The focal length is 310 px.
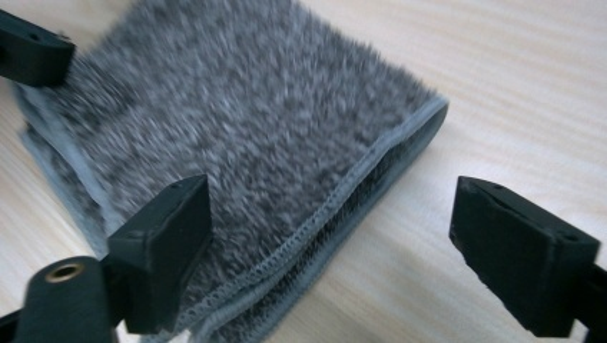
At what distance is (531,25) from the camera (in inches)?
6.62

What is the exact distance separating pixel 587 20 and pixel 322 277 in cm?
19.4

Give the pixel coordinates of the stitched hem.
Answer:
[337, 207]

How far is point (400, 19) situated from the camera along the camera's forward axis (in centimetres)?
17.9

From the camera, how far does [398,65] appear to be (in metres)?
0.164

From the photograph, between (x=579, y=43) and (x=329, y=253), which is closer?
(x=329, y=253)

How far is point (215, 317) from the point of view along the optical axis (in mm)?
90

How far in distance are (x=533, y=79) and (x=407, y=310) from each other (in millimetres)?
129

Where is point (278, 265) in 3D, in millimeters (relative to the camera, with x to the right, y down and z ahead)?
(-8, 32, 107)

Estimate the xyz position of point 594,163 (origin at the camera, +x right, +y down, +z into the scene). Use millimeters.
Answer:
(123, -3, 130)

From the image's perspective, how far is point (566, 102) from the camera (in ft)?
0.475

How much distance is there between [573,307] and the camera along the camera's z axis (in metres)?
0.062

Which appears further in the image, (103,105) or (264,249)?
(103,105)

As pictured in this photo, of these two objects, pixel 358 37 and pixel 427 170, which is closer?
pixel 427 170

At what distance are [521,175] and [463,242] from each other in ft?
0.216

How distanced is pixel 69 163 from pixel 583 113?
0.235 m

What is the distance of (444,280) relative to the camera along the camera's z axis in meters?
0.116

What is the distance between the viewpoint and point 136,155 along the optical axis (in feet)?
0.421
